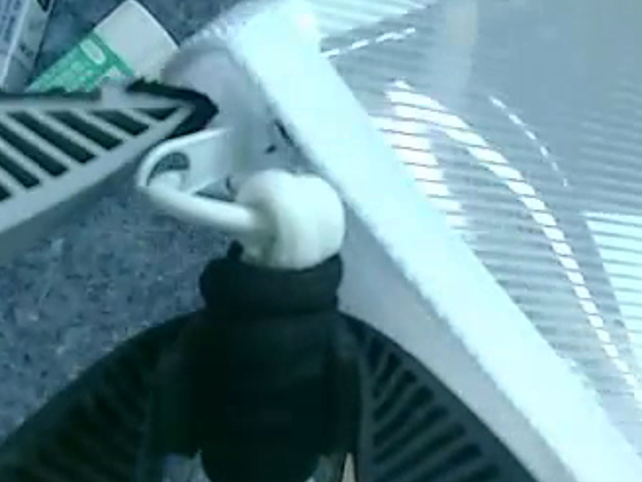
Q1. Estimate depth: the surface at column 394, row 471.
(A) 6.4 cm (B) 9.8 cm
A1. B

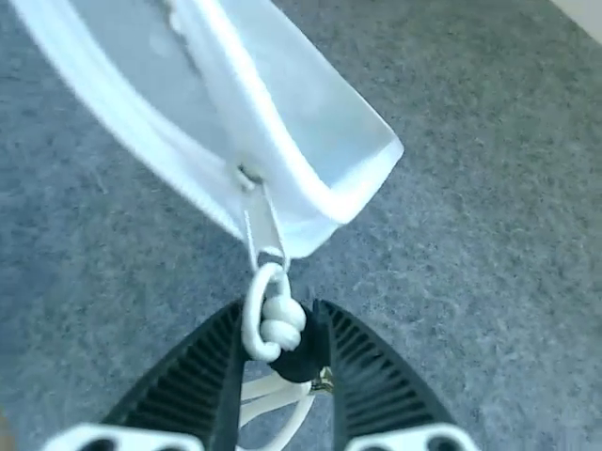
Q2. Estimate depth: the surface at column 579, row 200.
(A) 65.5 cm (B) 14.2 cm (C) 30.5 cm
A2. C

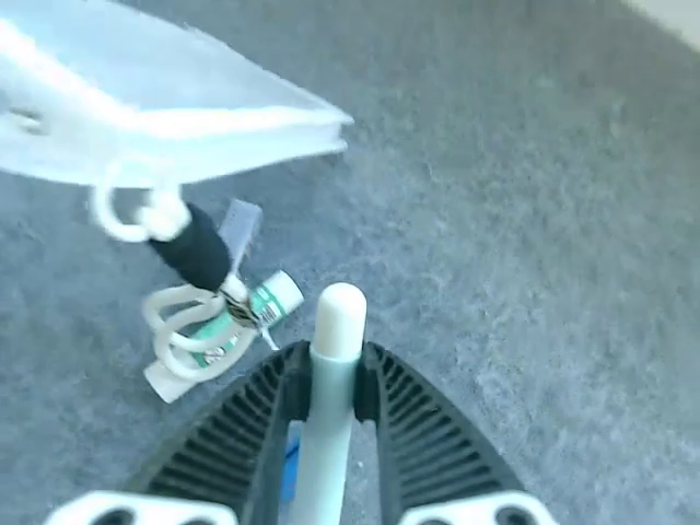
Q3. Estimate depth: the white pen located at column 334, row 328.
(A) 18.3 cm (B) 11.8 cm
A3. B

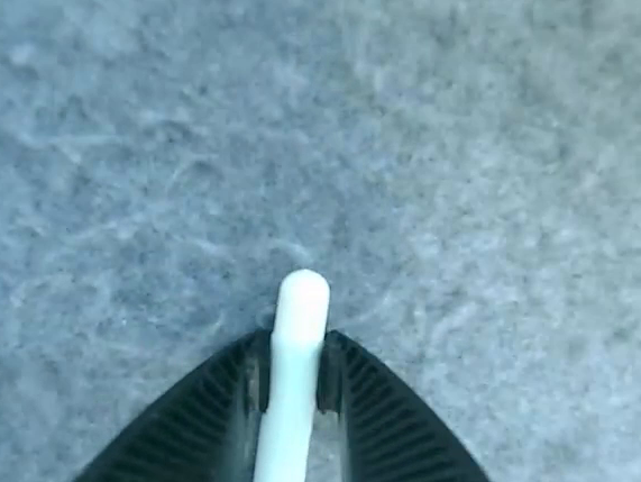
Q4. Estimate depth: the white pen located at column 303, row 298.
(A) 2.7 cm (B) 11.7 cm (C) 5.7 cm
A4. B

